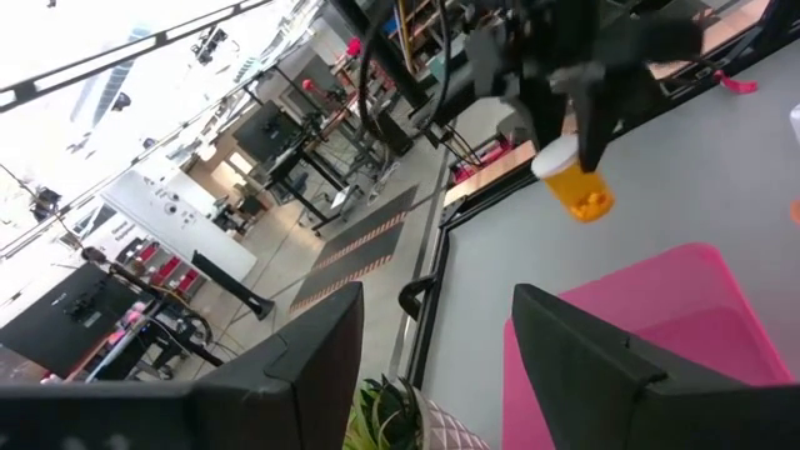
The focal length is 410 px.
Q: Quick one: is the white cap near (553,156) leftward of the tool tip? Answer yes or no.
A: no
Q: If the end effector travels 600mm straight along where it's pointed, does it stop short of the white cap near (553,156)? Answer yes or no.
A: no
